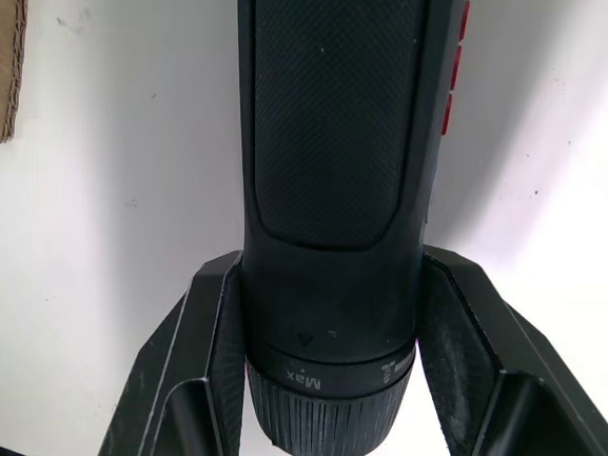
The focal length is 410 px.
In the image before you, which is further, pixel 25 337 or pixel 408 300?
pixel 25 337

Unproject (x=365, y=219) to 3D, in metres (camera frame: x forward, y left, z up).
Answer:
(0.068, -0.010, 0.001)

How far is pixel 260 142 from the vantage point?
0.07m

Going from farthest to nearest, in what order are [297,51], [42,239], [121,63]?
1. [42,239]
2. [121,63]
3. [297,51]

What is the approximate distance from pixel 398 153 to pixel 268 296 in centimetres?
3.5

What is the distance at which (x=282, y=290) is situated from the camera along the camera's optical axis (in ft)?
0.25

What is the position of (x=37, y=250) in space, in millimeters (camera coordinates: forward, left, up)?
(141, 93, -8)

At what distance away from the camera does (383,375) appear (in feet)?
0.27

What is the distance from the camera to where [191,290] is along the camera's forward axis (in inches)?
2.97

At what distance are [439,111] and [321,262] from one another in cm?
3.2

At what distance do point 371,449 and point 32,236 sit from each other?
12.7 cm

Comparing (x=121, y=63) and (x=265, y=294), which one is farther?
(x=121, y=63)

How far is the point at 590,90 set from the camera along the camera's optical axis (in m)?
0.09

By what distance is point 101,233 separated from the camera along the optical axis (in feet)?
0.43

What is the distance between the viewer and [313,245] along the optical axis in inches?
2.81

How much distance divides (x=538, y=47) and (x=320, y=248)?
6.6 cm

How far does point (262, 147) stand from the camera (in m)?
0.07

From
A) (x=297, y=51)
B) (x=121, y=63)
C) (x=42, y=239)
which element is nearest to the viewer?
(x=297, y=51)

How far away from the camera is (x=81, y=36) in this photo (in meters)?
0.10

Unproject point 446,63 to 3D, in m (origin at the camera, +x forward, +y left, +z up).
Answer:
(0.063, -0.022, 0.025)

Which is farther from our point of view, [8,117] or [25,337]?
[25,337]

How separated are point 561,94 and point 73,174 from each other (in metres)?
0.13

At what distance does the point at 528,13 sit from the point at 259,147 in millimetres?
64
